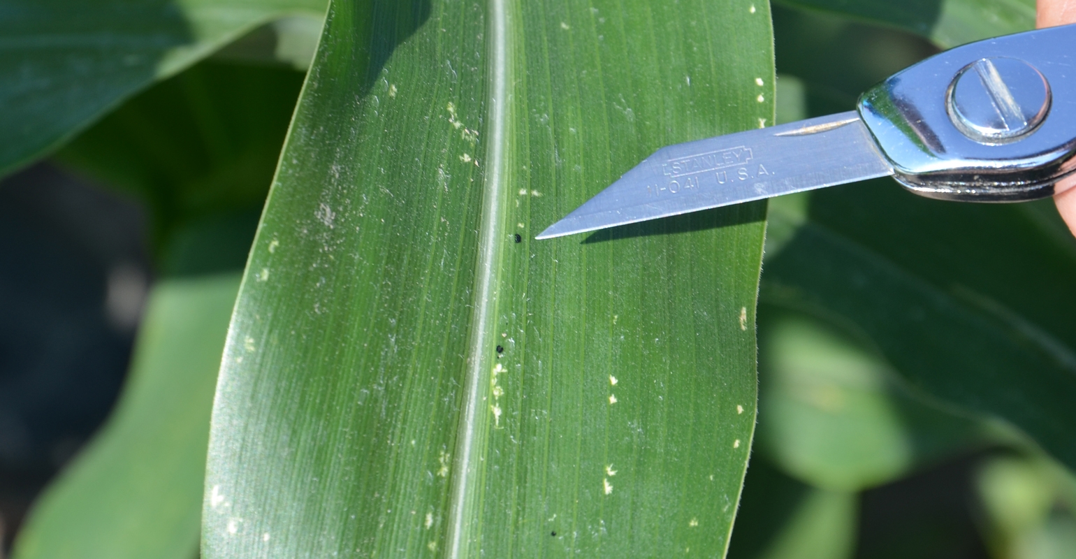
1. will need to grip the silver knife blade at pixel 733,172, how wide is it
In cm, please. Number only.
1.0
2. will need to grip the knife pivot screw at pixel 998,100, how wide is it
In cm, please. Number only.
1.5
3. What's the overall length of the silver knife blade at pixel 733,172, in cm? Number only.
5.1
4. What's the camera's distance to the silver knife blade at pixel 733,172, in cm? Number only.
12.0
